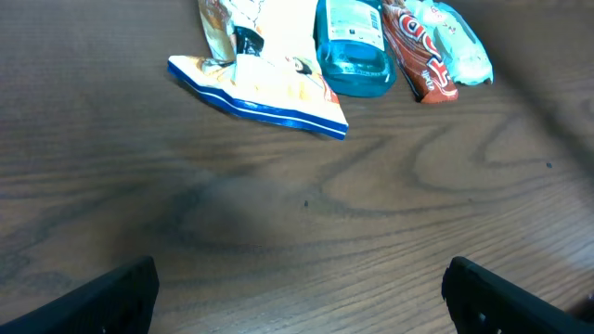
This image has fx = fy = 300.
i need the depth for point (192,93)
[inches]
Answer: Close to 9.7 inches.
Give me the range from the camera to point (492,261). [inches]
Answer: The depth is 10.7 inches.
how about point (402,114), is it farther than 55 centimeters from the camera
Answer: no
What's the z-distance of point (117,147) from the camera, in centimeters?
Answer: Roughly 21.4 centimeters.
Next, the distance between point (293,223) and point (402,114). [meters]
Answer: Close to 0.165 meters.
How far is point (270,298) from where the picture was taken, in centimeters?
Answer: It's 20.6 centimeters away.
